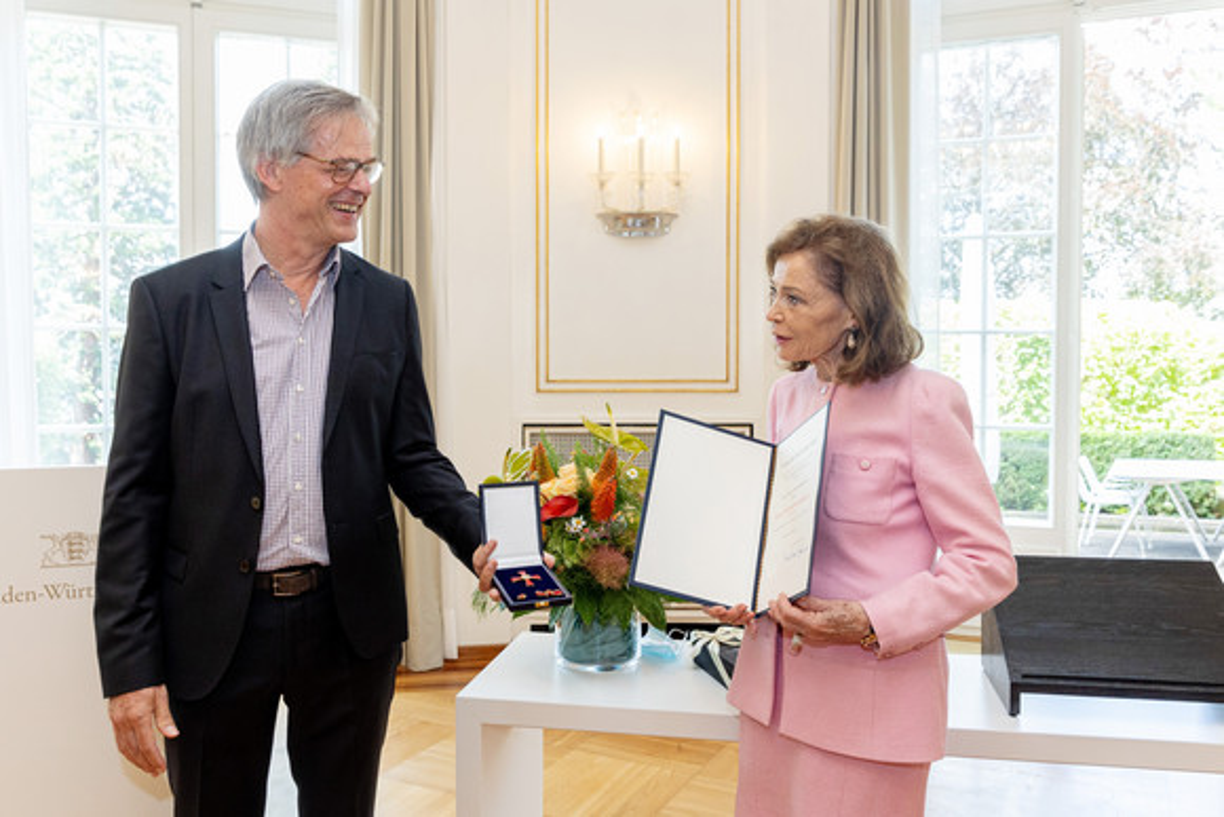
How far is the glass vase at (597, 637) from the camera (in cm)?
184.2
